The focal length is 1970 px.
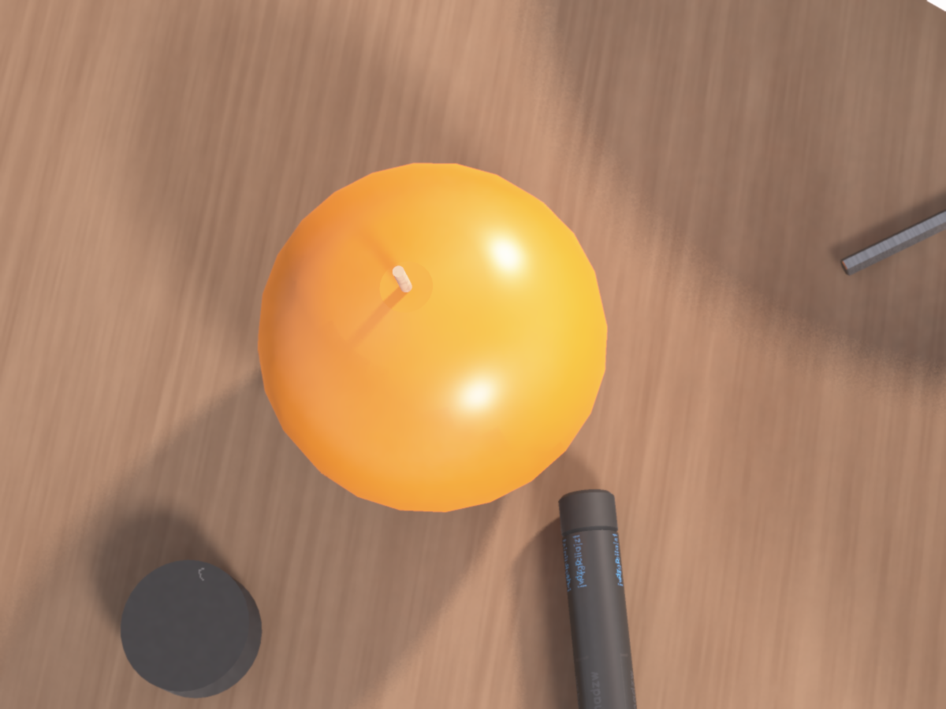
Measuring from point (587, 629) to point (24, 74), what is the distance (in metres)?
0.218

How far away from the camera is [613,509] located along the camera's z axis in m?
0.471

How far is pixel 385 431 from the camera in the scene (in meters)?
0.427

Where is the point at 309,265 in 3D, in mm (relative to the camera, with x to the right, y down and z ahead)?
(-36, -20, 435)

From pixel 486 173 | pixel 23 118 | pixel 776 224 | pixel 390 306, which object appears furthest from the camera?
pixel 23 118

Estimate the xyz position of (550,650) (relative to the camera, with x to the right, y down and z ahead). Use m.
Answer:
(0.019, 0.071, 0.473)

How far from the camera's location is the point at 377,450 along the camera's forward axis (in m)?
0.430

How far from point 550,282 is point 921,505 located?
111 millimetres

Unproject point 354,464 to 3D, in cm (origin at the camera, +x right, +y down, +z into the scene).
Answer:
(-2.6, 2.4, 43.6)

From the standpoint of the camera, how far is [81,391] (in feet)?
1.665

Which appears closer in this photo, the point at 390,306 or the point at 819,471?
the point at 390,306

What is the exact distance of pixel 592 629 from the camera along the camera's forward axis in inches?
18.08

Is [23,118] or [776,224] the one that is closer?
[776,224]

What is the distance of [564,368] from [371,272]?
1.86 inches

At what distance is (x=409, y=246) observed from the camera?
428mm

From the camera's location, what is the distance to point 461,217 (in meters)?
0.432

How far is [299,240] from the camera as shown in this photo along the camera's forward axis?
17.48 inches

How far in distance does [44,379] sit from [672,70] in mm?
181

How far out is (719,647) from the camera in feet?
1.534

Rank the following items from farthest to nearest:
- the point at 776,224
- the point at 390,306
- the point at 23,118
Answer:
the point at 23,118
the point at 776,224
the point at 390,306

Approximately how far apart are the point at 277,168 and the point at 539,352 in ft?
0.400

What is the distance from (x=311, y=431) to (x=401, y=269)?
47 millimetres
